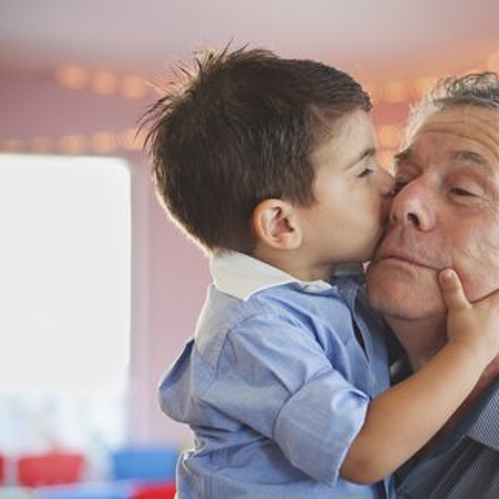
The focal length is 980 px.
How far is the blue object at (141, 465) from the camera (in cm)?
521.1
